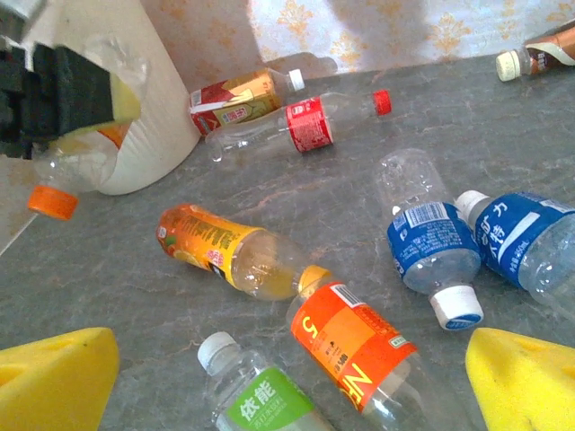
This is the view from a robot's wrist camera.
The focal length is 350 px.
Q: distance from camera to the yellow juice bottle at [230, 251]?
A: 0.321 m
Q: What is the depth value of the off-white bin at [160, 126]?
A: 0.512 m
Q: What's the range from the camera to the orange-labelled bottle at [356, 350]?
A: 0.230 m
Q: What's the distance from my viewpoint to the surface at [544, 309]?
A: 0.261 m
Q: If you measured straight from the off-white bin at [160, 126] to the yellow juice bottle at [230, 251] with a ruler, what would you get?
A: 0.285 m
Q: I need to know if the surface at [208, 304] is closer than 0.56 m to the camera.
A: Yes
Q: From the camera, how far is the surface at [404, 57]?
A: 0.526 m
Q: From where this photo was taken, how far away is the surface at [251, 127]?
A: 0.461 m
